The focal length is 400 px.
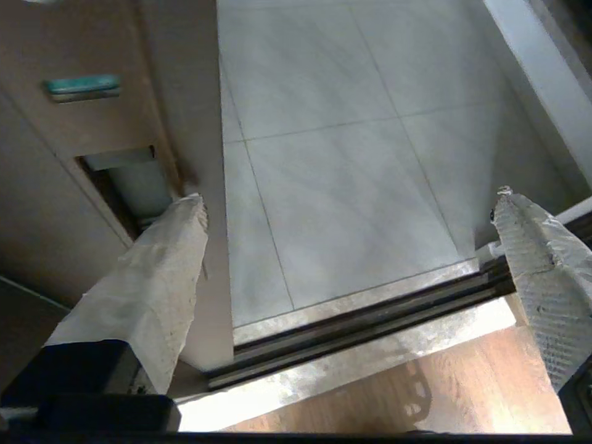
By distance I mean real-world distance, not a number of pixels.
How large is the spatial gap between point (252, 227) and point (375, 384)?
627 mm

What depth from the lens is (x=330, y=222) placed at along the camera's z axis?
54.92 inches

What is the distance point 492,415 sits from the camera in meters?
1.169

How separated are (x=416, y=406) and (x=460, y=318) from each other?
318 millimetres

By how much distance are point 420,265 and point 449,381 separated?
0.384 m

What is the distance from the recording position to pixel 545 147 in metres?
1.648

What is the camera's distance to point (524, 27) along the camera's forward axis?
169.8cm

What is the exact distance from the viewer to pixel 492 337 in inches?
49.87

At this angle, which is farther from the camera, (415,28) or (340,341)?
(415,28)

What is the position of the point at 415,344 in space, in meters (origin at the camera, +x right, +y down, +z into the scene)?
(0.376, 0.382, 1.222)

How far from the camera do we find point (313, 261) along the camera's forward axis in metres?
1.332

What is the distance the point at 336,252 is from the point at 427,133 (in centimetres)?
65.4

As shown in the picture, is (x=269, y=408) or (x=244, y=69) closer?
(x=269, y=408)

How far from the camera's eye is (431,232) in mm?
1424

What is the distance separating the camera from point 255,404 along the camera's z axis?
1109mm

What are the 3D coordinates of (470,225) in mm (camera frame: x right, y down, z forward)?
(652, 13, 1457)

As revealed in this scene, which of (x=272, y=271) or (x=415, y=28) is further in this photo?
(x=415, y=28)

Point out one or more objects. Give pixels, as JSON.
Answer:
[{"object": "recessed slot handle", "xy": [127, 182]}]
